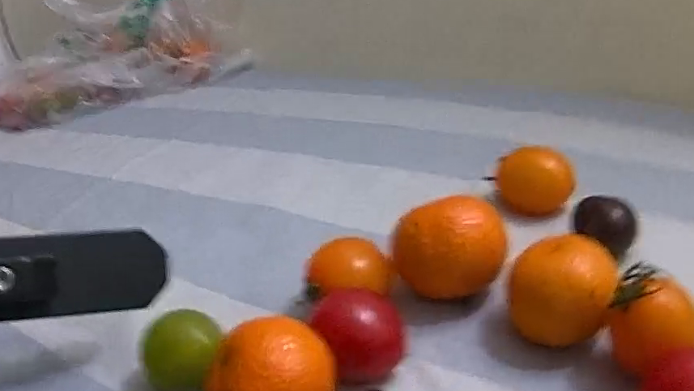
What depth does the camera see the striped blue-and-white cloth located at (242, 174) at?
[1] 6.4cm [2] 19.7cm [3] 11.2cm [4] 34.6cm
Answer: 4
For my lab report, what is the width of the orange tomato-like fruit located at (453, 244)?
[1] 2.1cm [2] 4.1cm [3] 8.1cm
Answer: 2
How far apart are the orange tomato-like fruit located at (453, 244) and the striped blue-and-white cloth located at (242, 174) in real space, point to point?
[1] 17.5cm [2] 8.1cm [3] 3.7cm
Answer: 1
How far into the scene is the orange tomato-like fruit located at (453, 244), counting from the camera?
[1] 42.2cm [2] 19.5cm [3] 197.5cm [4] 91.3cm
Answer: 2
